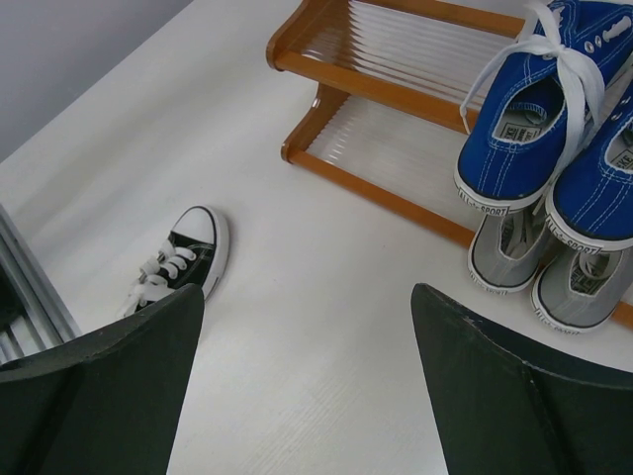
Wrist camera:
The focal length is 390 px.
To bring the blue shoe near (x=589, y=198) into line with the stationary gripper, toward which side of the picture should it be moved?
left
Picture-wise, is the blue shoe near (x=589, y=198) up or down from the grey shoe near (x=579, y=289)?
up
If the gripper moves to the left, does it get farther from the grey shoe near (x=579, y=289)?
yep
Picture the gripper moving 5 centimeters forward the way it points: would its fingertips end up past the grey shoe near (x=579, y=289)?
nope
